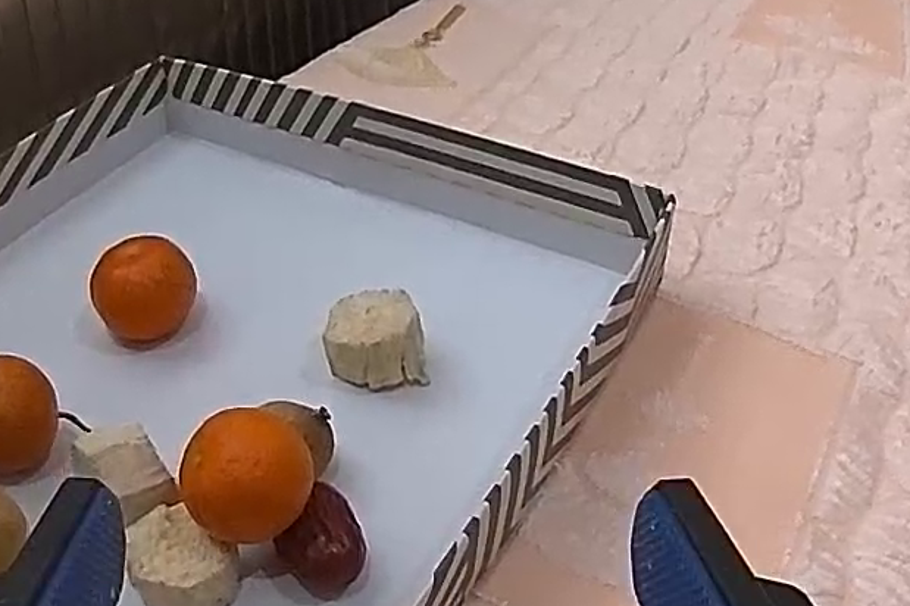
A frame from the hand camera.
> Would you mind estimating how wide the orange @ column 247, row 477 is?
Around 31 millimetres
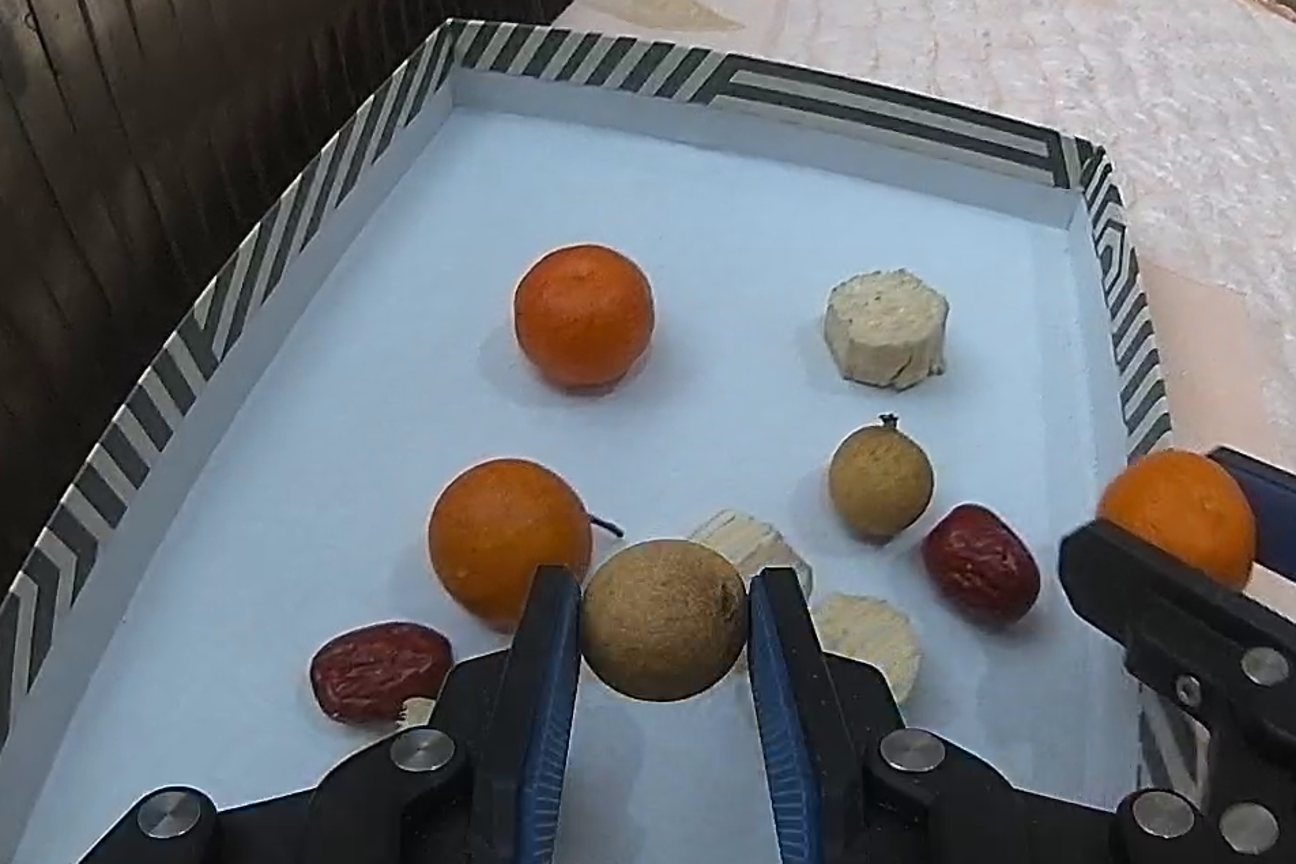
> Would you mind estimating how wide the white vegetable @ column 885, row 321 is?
Around 30 millimetres
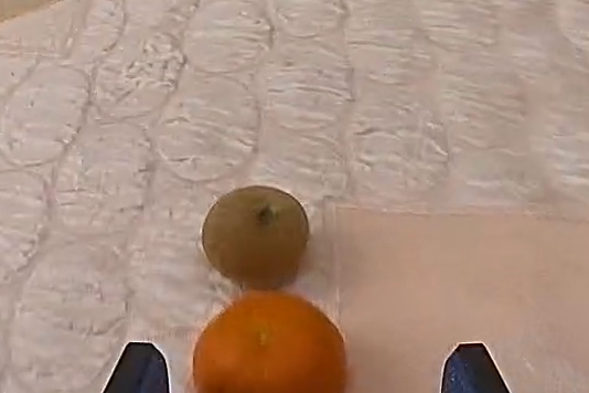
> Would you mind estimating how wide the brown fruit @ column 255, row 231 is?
Around 25 millimetres
